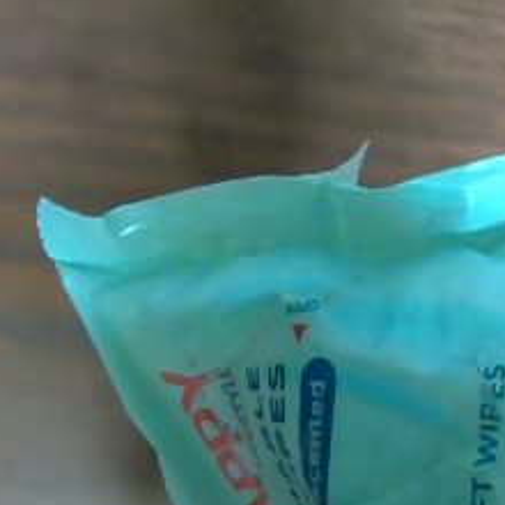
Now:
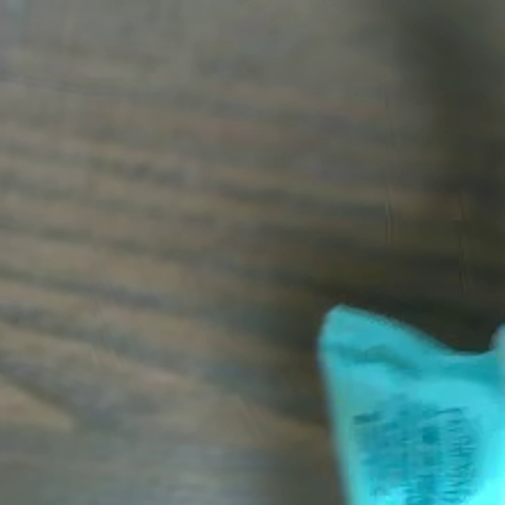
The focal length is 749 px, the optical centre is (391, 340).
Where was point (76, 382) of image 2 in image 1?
out of view
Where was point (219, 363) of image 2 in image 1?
out of view
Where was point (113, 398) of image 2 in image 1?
out of view
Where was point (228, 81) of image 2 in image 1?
out of view
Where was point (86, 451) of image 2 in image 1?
out of view
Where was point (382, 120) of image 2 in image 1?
out of view
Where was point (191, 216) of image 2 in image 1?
out of view
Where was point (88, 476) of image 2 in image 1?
out of view
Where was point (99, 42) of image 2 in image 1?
out of view
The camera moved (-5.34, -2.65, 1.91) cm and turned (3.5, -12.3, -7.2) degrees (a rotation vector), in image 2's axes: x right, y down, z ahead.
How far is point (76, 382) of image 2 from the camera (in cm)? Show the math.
In image 1: out of view, so can't triangulate
Depth ≈ 18.3 cm
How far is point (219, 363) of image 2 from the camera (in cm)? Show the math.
In image 1: out of view, so can't triangulate
Depth ≈ 18.4 cm
